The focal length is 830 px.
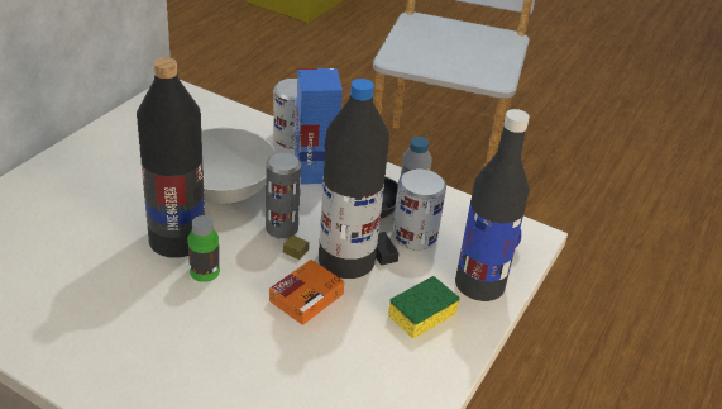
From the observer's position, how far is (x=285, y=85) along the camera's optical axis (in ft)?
4.838

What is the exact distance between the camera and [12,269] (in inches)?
47.97

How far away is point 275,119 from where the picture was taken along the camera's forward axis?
1.493 meters

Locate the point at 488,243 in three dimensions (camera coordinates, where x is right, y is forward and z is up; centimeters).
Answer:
(17.9, 117.7, -5.5)

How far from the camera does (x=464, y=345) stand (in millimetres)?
1174

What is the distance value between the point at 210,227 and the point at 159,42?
59.6cm

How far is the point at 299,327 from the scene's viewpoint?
117.5 centimetres

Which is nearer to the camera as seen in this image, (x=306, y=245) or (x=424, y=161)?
(x=306, y=245)

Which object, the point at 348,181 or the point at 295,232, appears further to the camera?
the point at 295,232

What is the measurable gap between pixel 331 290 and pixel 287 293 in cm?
6.4

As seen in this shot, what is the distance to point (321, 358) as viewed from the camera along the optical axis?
113.3 cm

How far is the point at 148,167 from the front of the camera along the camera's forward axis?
3.841 feet

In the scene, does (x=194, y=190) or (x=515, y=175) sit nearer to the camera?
(x=515, y=175)

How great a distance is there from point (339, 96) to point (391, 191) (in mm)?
187

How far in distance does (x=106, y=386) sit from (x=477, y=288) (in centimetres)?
53.3

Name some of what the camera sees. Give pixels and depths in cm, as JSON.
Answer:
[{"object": "bowl", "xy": [233, 163], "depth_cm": 144.5}, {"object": "can", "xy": [282, 195], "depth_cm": 126.0}, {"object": "bottle", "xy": [495, 215], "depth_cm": 114.6}]

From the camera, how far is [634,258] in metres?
2.620

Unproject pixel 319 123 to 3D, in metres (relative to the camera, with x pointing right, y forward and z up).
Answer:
(-0.068, 1.360, 0.132)
